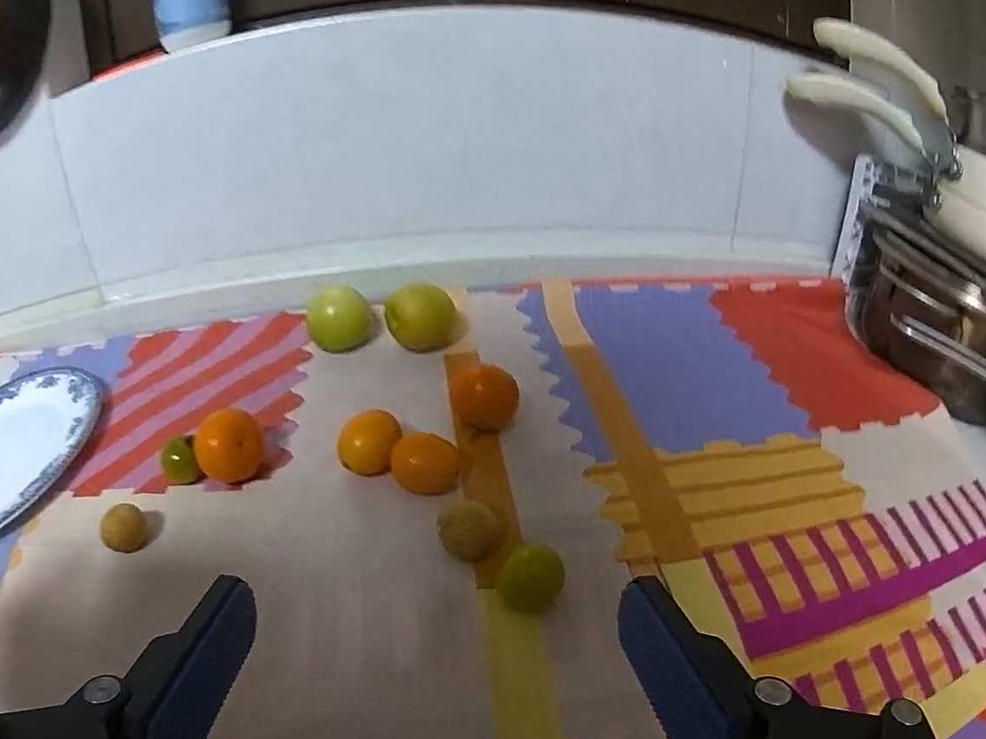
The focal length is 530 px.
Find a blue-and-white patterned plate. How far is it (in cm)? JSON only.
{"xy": [15, 440], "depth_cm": 33.0}
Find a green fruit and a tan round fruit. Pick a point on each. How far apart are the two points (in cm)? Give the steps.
Green fruit: pixel (532, 571), depth ≈ 21.0 cm
Tan round fruit: pixel (470, 525), depth ≈ 23.1 cm
Difference across the image ≈ 2.9 cm
Depth difference = 23.1 - 21.0 = 2.1 cm
Distance = √(difference across the image² + depth difference²) = √(2.9² + 2.1²) = 3.6 cm
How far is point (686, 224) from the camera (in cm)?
40.4
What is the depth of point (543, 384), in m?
0.344
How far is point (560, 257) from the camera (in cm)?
41.0
